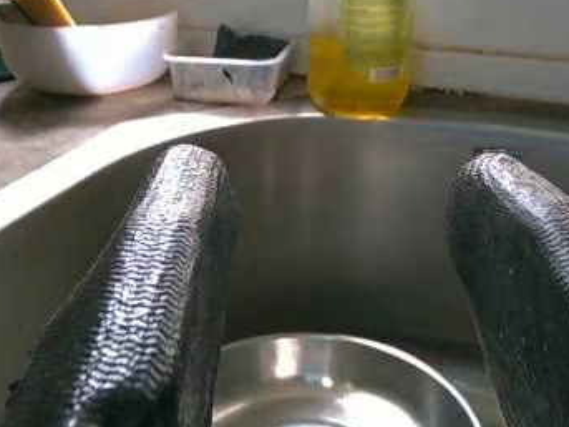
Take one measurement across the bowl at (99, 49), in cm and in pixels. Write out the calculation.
Real size ≈ 12.2 cm
Edges: (7, 66), (175, 36)
Size in the image = sqrt((175 - 7)^2 + (66 - 36)^2) = 171 px
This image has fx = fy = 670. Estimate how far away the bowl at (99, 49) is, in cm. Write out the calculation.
Depth = focal length * real size / size in the image = 670 * 12.2 / 171 = 47.8 cm
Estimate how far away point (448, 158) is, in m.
0.436
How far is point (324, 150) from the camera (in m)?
0.444
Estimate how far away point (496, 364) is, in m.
0.086
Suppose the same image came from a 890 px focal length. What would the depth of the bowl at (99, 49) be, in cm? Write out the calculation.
Depth = focal length * real size / size in the image = 890 * 12.2 / 171 = 63.5 cm
